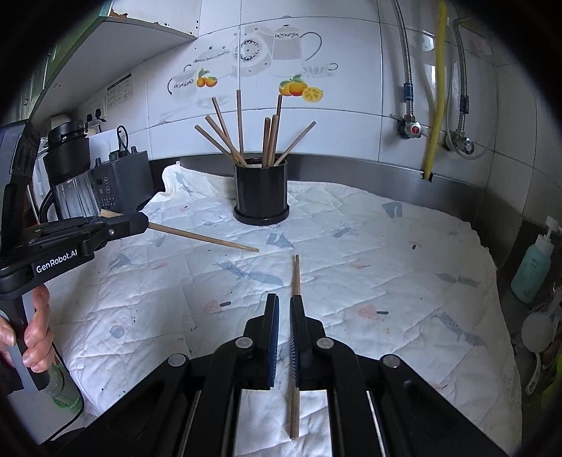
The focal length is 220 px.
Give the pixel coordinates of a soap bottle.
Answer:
(534, 267)

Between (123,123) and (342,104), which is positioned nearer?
(342,104)

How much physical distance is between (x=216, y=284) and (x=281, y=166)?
0.233 metres

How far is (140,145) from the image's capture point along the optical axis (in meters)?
0.558

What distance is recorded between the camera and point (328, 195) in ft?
1.520

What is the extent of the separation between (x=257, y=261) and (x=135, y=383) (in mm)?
230

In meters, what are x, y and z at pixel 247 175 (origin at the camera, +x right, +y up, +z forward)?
(-0.061, 0.118, 0.366)

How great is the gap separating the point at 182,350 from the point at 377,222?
398 mm

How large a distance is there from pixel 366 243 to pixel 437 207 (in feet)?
0.826

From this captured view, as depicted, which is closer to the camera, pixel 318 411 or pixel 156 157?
pixel 318 411

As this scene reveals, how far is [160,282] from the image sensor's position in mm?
265

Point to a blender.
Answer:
[70,176]

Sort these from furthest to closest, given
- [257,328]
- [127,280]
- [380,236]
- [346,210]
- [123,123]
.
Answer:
1. [123,123]
2. [346,210]
3. [380,236]
4. [127,280]
5. [257,328]

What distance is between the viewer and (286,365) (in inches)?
6.82

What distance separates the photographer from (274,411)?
13.4 cm

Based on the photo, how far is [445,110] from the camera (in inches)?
11.88

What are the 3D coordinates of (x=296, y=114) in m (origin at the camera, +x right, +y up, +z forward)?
(0.032, 0.292, 0.428)

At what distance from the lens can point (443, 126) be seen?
33.3 cm

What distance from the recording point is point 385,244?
34.6cm

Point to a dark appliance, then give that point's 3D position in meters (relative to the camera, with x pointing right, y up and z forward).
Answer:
(121, 181), at (-0.399, 0.152, 0.410)
